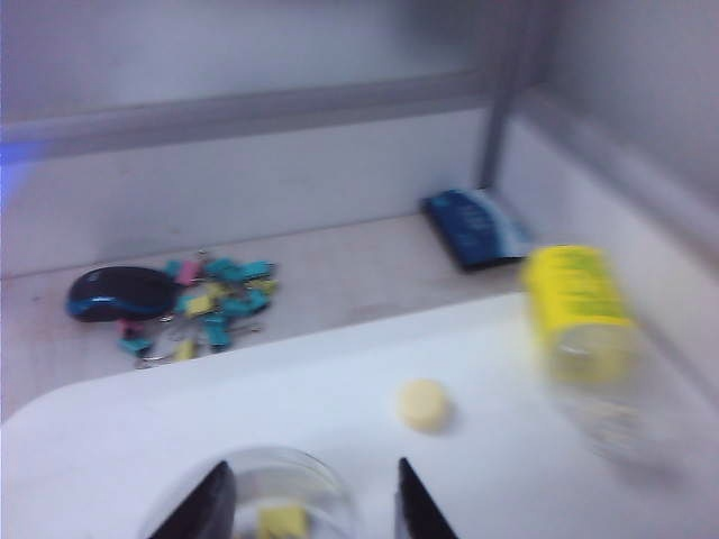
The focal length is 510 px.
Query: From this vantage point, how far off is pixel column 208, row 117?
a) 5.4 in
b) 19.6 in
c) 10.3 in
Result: b
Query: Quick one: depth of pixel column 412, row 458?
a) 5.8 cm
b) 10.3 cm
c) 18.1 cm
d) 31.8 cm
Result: d
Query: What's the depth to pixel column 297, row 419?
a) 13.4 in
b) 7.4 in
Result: a
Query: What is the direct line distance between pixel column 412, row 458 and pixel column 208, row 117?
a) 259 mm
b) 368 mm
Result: b
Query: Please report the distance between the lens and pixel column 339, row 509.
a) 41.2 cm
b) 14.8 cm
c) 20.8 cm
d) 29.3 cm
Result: d
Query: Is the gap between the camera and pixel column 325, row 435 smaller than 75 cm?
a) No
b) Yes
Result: b
